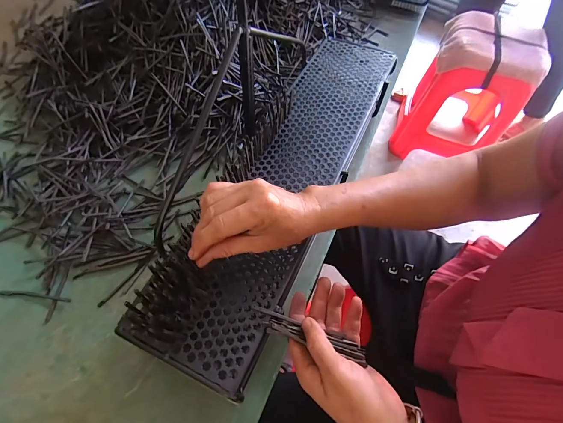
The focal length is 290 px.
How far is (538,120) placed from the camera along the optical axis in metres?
1.326

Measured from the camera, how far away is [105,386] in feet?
1.100

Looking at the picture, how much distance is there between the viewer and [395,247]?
1.613 feet

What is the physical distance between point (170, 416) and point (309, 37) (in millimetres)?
748

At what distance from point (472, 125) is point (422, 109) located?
49.3cm

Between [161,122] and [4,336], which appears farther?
[161,122]

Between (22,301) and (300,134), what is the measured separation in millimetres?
437

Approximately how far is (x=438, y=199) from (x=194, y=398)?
0.352m

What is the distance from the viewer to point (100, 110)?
1.676 feet

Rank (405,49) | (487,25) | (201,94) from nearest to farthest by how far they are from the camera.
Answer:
(201,94) < (405,49) < (487,25)

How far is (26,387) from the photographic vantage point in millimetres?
333

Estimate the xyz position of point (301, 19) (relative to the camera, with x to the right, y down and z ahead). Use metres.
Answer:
(0.046, -0.442, 0.676)

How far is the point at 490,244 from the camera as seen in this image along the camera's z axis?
0.384 metres

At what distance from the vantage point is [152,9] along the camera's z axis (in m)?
0.551

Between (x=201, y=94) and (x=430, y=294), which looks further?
(x=201, y=94)

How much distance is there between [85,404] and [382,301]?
1.304ft

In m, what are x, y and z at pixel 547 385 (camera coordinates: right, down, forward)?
(0.181, 0.118, 0.200)

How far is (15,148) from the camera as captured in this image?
0.509 metres

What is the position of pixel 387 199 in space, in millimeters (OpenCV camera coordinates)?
(113, -13, 312)

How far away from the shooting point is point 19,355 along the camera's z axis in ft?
1.149

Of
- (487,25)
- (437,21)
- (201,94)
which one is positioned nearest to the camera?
(201,94)

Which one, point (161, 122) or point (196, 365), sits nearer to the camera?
point (196, 365)

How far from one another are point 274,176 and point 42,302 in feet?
1.125
